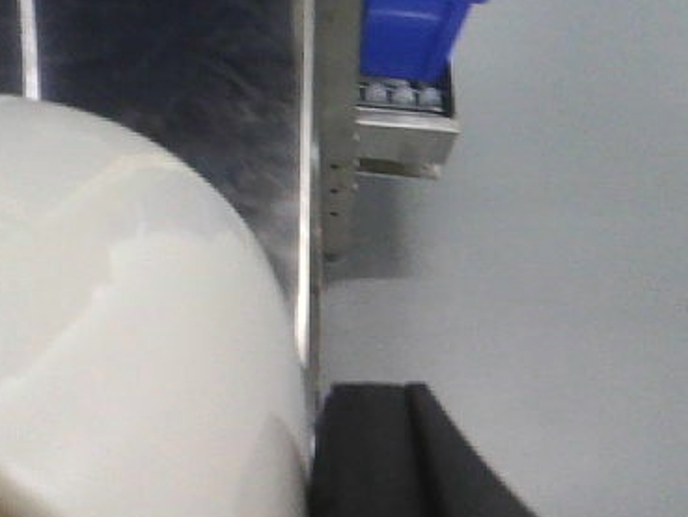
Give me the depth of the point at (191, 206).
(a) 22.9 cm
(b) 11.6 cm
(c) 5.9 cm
b
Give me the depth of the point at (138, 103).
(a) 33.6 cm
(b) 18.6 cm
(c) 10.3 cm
a
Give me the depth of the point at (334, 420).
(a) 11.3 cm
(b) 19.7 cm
a
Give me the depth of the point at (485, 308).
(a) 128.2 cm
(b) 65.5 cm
a
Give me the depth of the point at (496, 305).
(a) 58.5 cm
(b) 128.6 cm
b
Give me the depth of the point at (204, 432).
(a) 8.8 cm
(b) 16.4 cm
a
